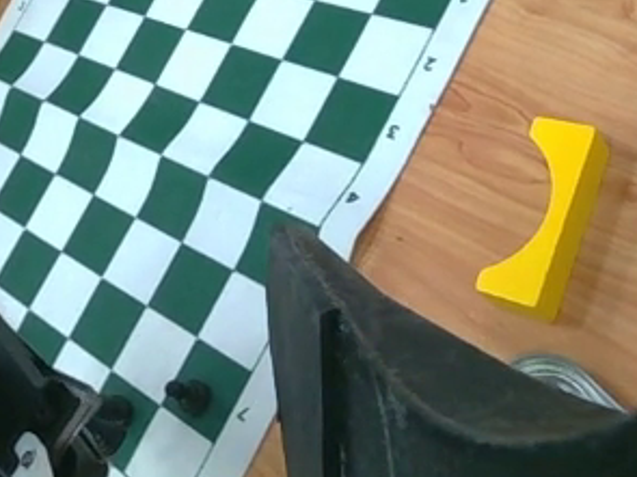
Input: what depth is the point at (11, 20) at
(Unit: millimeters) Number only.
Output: 606
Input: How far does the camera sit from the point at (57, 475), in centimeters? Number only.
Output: 30.1
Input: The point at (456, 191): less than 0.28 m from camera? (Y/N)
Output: N
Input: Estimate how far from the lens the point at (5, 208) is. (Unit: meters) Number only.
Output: 0.549
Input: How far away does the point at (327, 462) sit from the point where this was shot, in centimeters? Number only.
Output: 9.2
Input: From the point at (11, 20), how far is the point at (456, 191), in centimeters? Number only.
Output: 35.0
